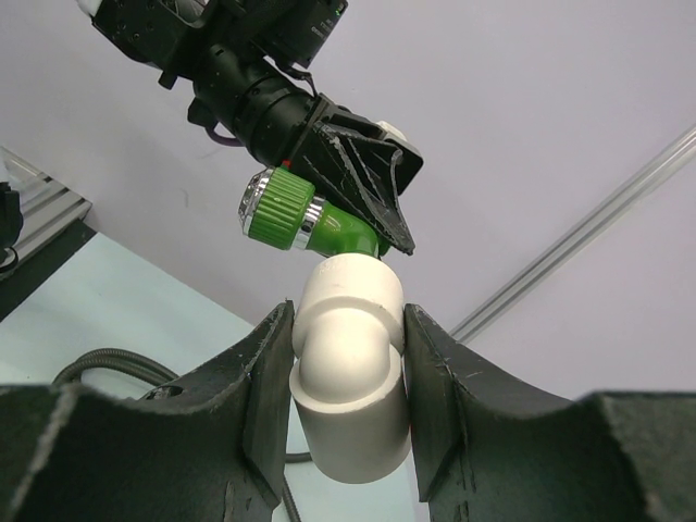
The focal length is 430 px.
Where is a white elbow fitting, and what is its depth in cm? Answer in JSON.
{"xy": [346, 380], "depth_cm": 11.8}
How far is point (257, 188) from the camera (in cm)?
20.7
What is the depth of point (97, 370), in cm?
52.5
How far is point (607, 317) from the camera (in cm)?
83.8
